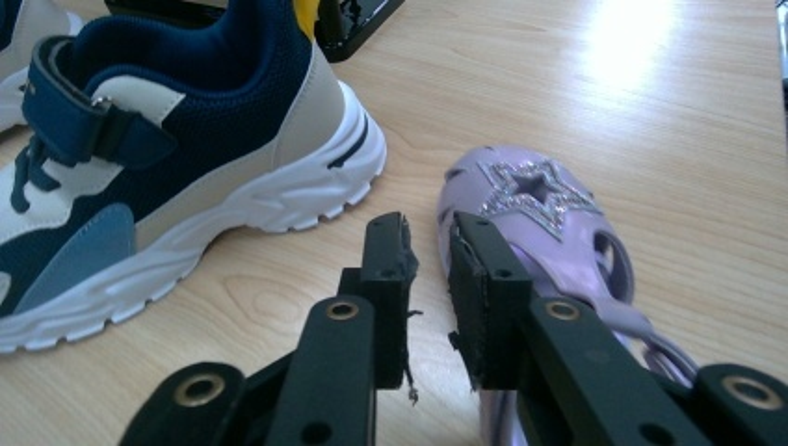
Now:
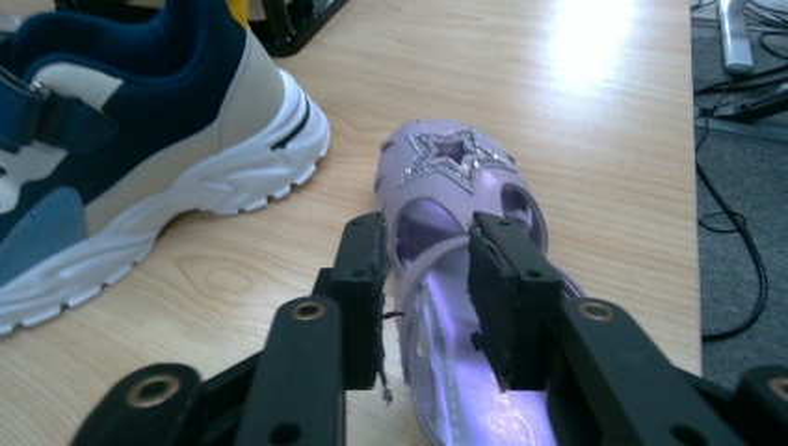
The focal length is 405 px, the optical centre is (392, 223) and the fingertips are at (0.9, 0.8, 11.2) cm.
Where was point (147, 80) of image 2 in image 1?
[210, 95]
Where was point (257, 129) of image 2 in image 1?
[315, 146]
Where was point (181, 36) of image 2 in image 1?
[244, 46]
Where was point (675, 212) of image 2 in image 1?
[771, 263]
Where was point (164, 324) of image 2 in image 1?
[208, 349]
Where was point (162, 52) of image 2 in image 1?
[223, 63]
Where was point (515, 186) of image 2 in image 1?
[603, 232]
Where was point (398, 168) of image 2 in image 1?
[470, 200]
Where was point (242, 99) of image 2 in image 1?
[303, 116]
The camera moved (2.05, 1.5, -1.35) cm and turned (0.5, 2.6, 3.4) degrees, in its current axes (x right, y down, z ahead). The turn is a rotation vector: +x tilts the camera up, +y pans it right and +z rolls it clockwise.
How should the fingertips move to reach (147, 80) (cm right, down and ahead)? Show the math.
Match in image 1: (210, 95)
Lens distortion: small
Corrected for the turn = (210, 95) rotated by (-0.5, -2.6, -3.4) degrees = (181, 108)
Shift in x = 181 − 147 = 34 px
Pixels from centre = 181 − 392 = -211 px
Depth = (focal length × move right − pixels from centre × move ahead) ÷ shift = (405 × 2.05 − (-211) × (-1.35)) ÷ 34 = (830.25 − 284.85) ÷ 34 = 545.4 ÷ 34 = 16.0 cm
Right of the camera = (x − centre x) × depth ÷ focal length = (147 − 392) × 16.0 ÷ 405 = -9.7 cm
Down from the camera = (y − centre y) × depth ÷ focal length = (80 − 223) × 16.0 ÷ 405 = -5.6 cm
Offset = (right, down, depth) − fingertips = (-9.7, -5.6, 16.0) − (0.9, 0.8, 11.2) = (-10.6, -6.4, 4.8) cm
If I closed now, would that point be between the fingertips? no
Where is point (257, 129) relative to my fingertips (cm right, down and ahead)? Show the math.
Match in image 1: (315, 146)
Lens distortion: small
Corrected for the turn = (315, 146) rotated by (-0.5, -2.6, -3.4) degrees = (292, 154)
Shift in x = 292 − 257 = 35 px
Pixels from centre = 292 − 392 = -100 px
Depth = (focal length × move right − pixels from centre × move ahead) ÷ shift = (405 × 2.05 − (-100) × (-1.35)) ÷ 35 = (830.25 − 135) ÷ 35 = 695.25 ÷ 35 = 19.9 cm
Right of the camera = (x − centre x) × depth ÷ focal length = (257 − 392) × 19.9 ÷ 405 = -6.6 cm
Down from the camera = (y − centre y) × depth ÷ focal length = (129 − 223) × 19.9 ÷ 405 = -4.6 cm
Offset = (right, down, depth) − fingertips = (-6.6, -4.6, 19.9) − (0.9, 0.8, 11.2) = (-7.5, -5.4, 8.7) cm
If I closed now, would that point be between the fingertips? no
